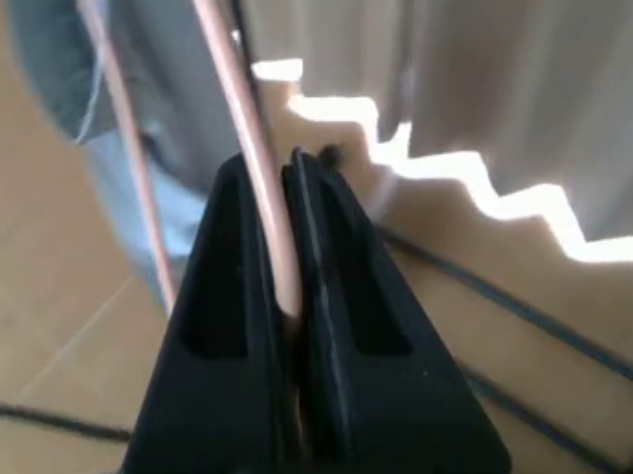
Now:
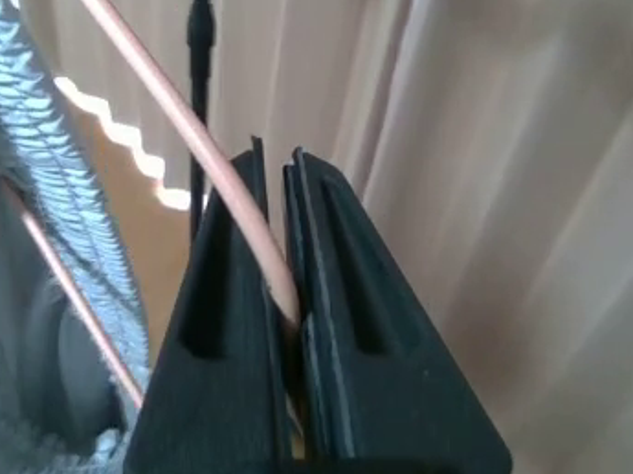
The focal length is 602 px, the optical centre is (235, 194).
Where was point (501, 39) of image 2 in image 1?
out of view
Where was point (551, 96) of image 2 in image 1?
out of view
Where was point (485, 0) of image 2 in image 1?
out of view
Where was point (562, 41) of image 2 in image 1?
out of view
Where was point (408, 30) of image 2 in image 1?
out of view
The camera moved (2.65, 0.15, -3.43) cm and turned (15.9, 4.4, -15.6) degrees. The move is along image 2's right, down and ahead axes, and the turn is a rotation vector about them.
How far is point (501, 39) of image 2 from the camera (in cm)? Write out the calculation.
Same point in image 1: out of view, so can't triangulate
Estimated depth ≈ 70.2 cm
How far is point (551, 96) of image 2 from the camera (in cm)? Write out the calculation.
Same point in image 1: out of view, so can't triangulate
Estimated depth ≈ 69.4 cm
